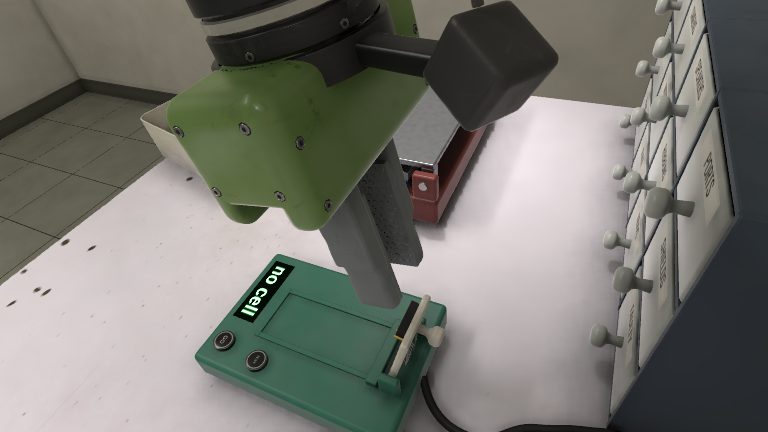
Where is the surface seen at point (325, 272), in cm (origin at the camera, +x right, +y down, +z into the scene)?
(-4.9, 4.7, 36.7)

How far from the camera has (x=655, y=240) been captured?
0.277 m

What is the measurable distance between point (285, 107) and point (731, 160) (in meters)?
0.180

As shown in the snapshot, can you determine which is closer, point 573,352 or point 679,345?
point 679,345

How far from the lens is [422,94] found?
20.6 centimetres

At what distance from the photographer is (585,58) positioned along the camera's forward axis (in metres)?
1.327

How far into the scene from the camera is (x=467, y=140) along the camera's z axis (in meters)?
0.482

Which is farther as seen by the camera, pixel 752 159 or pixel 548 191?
pixel 548 191

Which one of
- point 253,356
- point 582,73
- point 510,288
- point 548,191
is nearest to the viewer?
point 253,356

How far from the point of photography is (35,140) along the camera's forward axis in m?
2.206

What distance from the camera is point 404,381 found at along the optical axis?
0.291 meters

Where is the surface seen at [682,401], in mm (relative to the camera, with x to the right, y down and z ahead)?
(160, 100, 235)

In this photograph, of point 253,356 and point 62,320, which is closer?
point 253,356

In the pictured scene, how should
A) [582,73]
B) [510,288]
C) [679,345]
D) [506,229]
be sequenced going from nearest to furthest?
[679,345]
[510,288]
[506,229]
[582,73]

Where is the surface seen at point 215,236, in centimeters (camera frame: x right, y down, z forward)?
(-17.6, 2.1, 45.6)

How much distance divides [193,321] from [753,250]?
38.0cm

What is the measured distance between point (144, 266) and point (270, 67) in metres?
0.373

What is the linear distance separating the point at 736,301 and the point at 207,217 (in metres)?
0.453

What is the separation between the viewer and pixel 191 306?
392 mm

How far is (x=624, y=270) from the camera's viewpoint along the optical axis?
0.260 m

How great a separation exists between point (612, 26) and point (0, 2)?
106.78 inches

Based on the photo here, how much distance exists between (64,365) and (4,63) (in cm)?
262.1

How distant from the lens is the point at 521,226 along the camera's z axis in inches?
16.77
